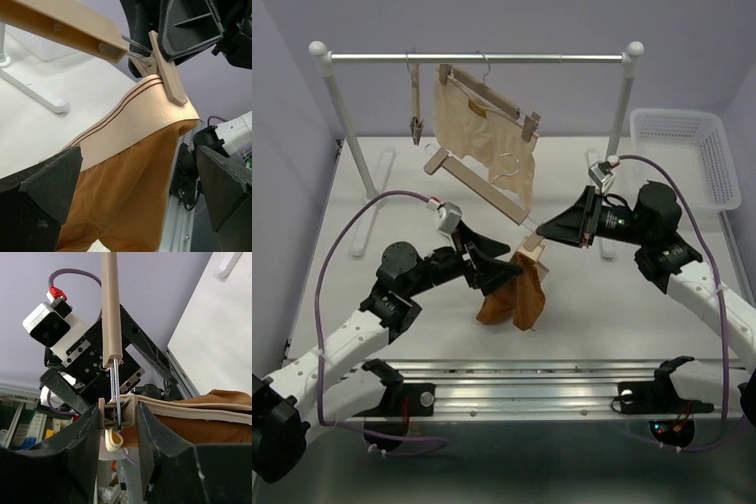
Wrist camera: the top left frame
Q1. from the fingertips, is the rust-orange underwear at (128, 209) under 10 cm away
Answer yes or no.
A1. Yes.

